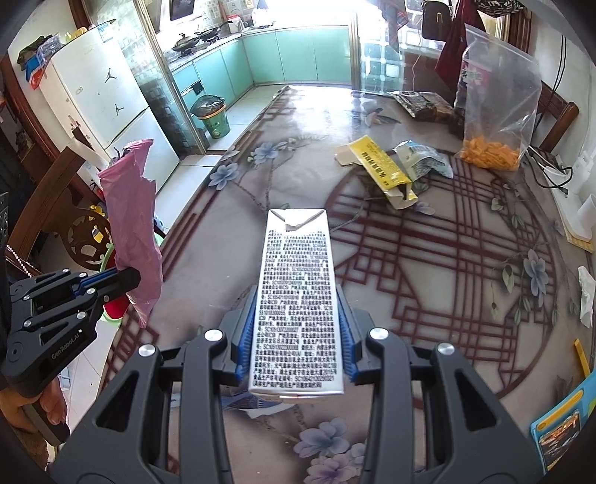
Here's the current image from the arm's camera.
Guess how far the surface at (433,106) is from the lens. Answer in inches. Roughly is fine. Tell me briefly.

The depth is 15 inches.

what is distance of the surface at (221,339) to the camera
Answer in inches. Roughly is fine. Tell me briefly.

Approximately 3 inches.

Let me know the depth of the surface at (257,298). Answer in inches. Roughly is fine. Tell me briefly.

Approximately 4 inches.

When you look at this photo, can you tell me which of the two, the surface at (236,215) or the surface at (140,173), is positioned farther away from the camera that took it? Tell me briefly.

The surface at (236,215) sits farther back.

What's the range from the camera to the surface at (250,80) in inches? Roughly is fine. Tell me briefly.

Around 92 inches.

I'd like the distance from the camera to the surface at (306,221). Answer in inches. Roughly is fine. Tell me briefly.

The depth is 5 inches.

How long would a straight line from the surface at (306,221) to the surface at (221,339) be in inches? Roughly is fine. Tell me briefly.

Just about 3 inches.

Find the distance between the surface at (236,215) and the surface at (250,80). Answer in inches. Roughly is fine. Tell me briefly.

roughly 109 inches

